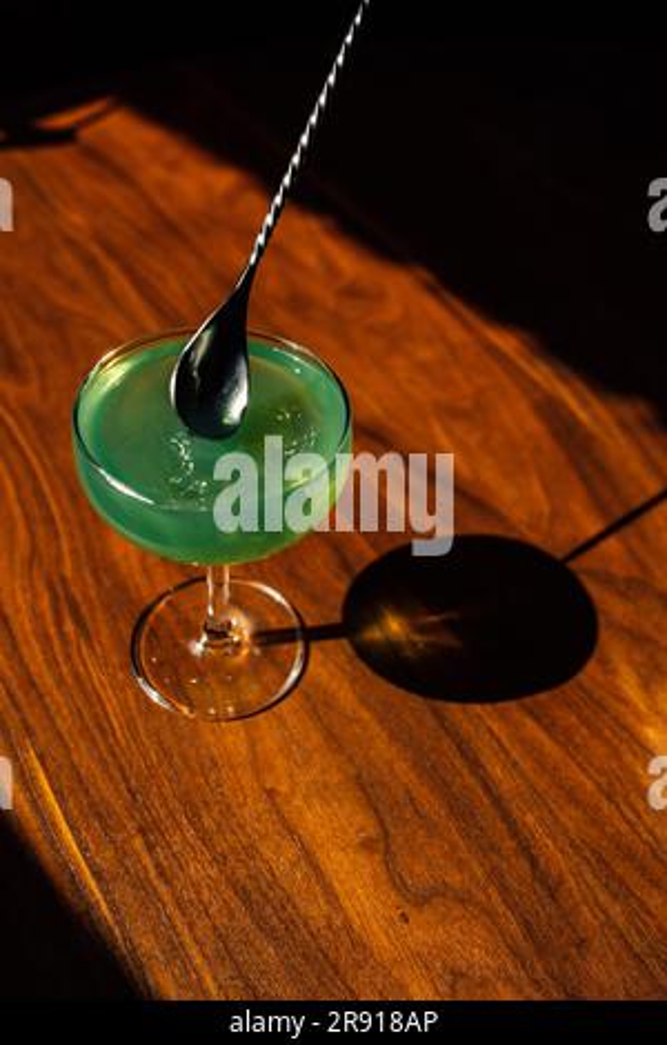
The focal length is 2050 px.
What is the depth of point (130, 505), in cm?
67.3
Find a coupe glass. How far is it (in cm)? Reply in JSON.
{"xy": [181, 519], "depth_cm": 66.7}
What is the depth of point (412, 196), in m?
0.944
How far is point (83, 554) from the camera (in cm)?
75.6
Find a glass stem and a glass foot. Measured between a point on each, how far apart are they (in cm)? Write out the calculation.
Glass stem: pixel (218, 603), depth ≈ 74.9 cm
Glass foot: pixel (218, 652), depth ≈ 74.5 cm
Gap across the image ≈ 1.8 cm
Depth gap = 74.9 − 74.5 = 0.4 cm
Distance = √(gap across the image² + depth gap²) = √(1.8² + 0.4²) = 1.8 cm
